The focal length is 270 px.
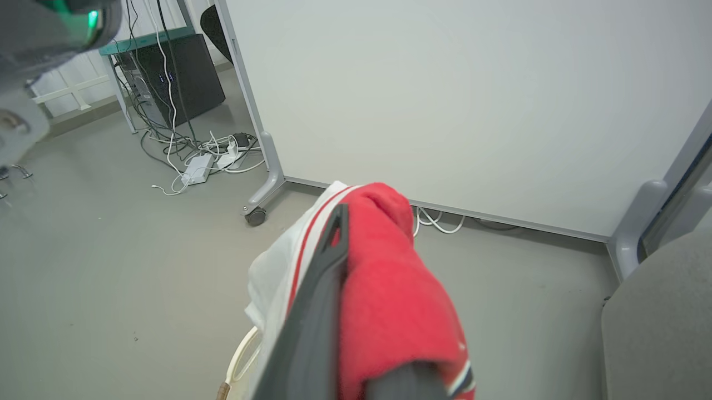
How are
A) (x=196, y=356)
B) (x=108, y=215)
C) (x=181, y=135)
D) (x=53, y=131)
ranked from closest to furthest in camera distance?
(x=196, y=356) → (x=108, y=215) → (x=181, y=135) → (x=53, y=131)

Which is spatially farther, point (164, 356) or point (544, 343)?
point (164, 356)

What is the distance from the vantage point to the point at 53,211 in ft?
3.504

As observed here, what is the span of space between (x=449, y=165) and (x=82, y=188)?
1572 mm

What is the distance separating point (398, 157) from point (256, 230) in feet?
1.625

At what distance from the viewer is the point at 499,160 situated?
605 mm

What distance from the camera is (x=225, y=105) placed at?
189.9 cm

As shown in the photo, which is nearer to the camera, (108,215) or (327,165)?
(327,165)

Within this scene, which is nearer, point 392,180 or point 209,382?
point 209,382

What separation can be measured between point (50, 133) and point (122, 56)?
3.675 feet

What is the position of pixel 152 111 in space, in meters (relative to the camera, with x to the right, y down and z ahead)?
(-1.119, -0.474, 1.479)

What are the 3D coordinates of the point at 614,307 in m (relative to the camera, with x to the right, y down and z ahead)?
(0.402, 0.171, 0.396)

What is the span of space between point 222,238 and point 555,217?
0.919 metres

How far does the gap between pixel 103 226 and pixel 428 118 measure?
1.163m

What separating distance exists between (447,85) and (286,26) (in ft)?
1.297

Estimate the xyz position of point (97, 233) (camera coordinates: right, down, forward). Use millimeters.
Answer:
(-906, 130, 925)

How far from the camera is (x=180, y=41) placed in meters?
1.475

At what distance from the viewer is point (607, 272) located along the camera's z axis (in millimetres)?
615

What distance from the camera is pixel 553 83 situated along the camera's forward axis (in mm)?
480

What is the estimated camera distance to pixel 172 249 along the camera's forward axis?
828mm

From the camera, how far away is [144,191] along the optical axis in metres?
1.102

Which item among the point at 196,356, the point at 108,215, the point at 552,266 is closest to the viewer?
the point at 196,356

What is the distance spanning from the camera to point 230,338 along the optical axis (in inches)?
23.08
